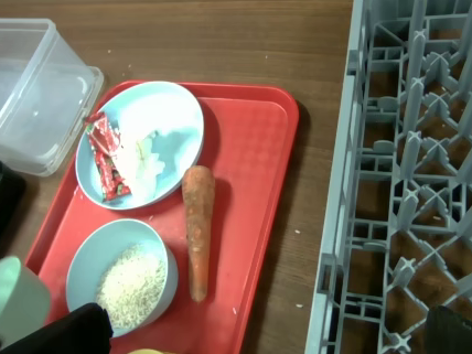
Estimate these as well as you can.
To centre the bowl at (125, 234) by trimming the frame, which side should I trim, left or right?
Right
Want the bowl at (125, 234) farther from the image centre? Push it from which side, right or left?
Right
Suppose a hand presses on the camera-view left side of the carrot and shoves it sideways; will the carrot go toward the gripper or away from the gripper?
Toward the gripper
